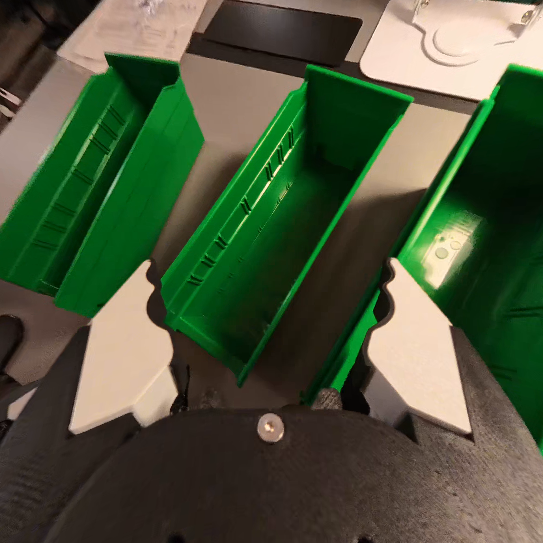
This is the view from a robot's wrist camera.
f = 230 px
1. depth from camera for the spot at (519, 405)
Seen from the camera, the spot at (519, 405) lies at a depth of 145 mm.
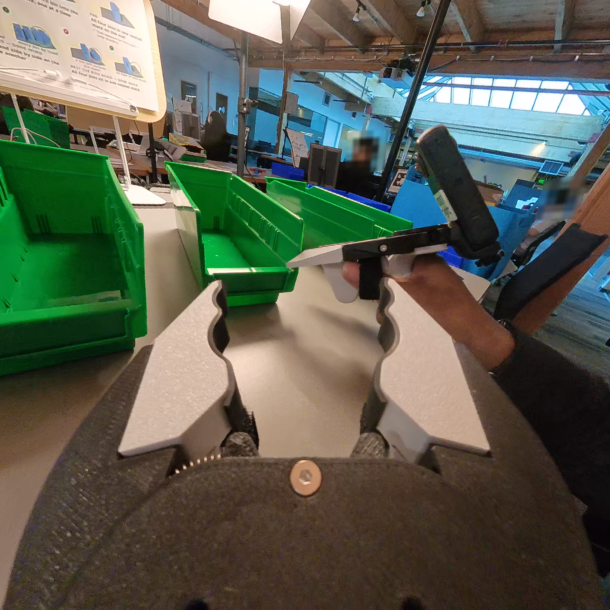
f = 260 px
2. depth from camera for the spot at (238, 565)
Seen from the camera, the spot at (238, 565) lies at a depth of 40 mm.
